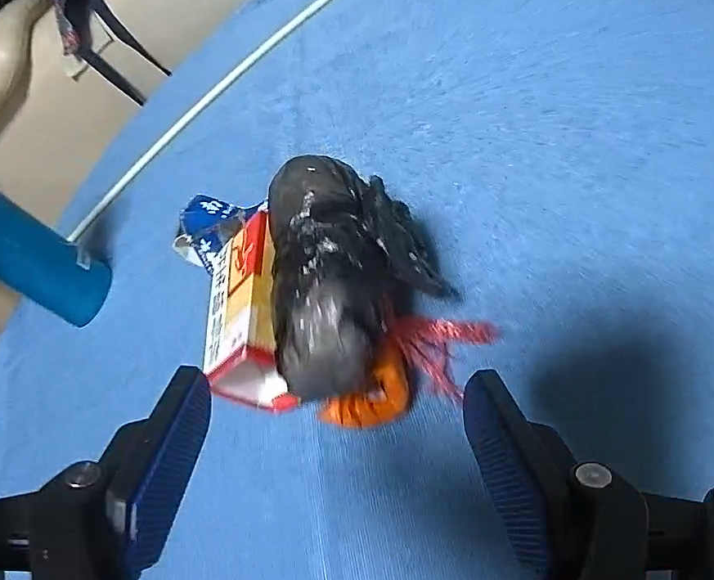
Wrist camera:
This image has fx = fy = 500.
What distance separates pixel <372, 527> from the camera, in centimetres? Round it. 20
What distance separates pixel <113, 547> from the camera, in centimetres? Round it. 7
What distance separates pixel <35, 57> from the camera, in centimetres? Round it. 62
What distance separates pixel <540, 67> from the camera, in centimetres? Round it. 26
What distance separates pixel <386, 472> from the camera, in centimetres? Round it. 21
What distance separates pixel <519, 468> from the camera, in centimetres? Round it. 8
